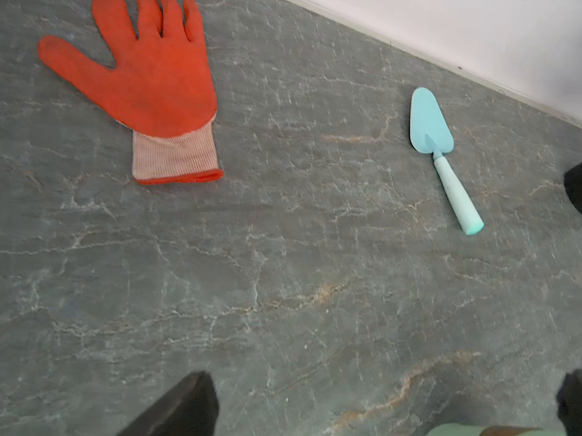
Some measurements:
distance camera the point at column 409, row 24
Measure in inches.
21 in

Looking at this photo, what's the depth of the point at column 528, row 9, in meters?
0.46 m

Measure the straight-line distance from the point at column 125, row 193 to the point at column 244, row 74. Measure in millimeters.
175 mm

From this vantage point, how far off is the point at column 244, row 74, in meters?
0.42 m

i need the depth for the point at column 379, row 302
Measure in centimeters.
36 cm

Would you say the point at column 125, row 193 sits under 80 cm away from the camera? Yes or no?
yes

